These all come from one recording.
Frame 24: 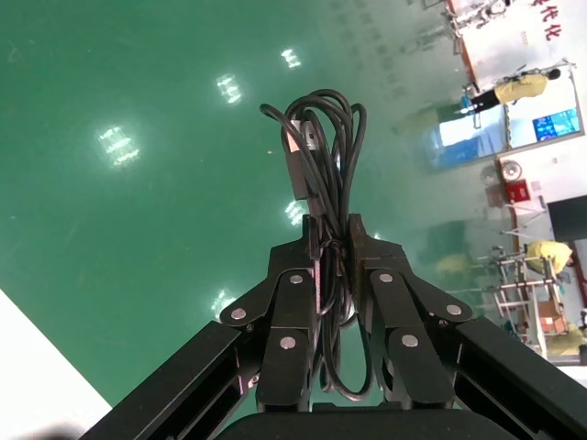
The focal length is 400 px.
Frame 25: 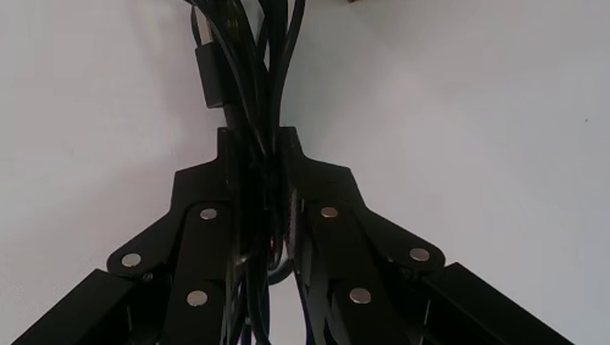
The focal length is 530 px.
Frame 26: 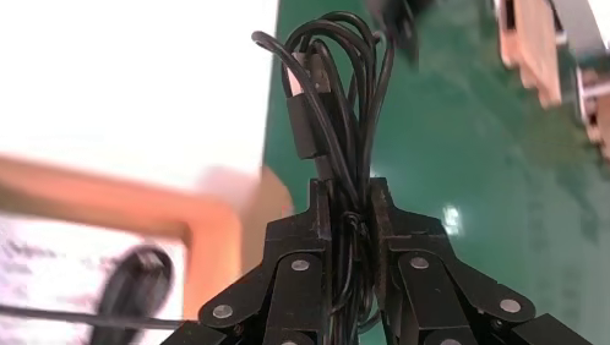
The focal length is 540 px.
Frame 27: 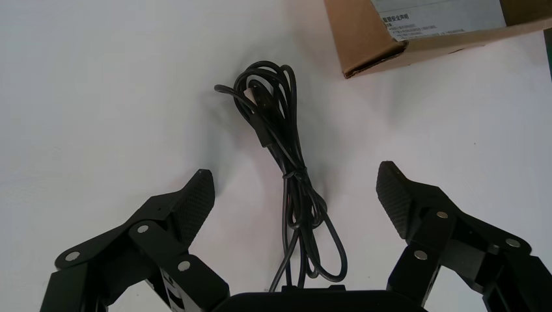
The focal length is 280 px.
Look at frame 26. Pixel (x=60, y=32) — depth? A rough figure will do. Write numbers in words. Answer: three hundred ninety-two millimetres
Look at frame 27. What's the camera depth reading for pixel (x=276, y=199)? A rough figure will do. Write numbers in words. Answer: one hundred eighty-seven millimetres
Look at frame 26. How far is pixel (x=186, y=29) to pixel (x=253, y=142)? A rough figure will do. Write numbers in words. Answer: one hundred twenty-four millimetres
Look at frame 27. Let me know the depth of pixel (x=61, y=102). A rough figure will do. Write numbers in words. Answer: one hundred forty-one millimetres
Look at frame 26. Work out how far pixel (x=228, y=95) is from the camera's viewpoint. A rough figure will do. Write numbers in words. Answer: five hundred nineteen millimetres
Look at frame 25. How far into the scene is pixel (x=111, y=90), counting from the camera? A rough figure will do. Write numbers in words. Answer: one hundred sixty-six millimetres
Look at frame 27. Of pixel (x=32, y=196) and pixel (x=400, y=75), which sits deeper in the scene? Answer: pixel (x=400, y=75)
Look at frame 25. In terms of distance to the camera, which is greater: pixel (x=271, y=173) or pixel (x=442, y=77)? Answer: pixel (x=442, y=77)
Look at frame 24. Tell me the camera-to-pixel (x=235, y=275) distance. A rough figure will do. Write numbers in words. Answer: seven hundred sixteen millimetres
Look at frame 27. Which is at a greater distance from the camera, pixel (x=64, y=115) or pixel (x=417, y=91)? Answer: pixel (x=417, y=91)
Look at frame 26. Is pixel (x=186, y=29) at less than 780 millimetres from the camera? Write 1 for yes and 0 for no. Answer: 1
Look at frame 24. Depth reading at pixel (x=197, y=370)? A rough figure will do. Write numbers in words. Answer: eighty-three millimetres
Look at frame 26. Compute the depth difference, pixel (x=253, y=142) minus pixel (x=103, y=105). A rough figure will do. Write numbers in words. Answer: one hundred twenty-six millimetres
